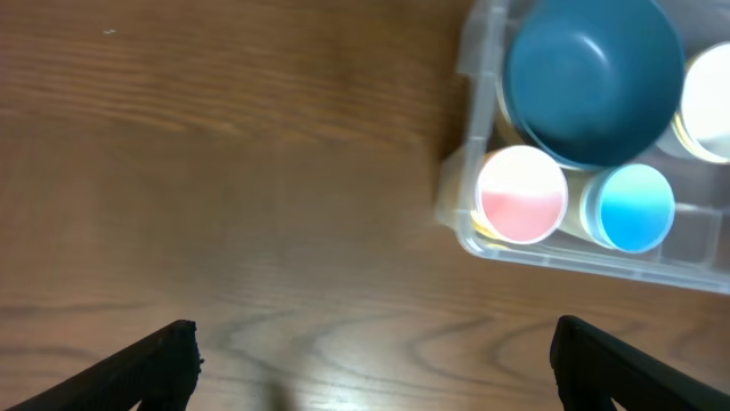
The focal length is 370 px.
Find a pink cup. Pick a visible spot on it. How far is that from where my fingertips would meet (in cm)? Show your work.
Where the fingertips would meet: at (364, 337), depth ~ 9.5 cm
Pink cup: at (521, 195), depth ~ 29.3 cm
Ahead = object depth - fingertip depth = 29.3 - 9.5 = 19.8 cm
Right of the fingertips ~ 12.3 cm
Down from the fingertips ~ -4.2 cm
Distance = sqrt(ahead**2 + right**2 + down**2) = sqrt(19.8**2 + 12.3**2 + (-4.2)**2) = 23.7 cm
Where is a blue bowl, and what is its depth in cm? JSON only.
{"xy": [593, 74], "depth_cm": 38.6}
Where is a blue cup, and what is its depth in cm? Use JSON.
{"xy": [631, 206], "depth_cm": 32.6}
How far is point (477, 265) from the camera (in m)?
0.420
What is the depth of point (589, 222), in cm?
32.2
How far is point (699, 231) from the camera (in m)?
0.449
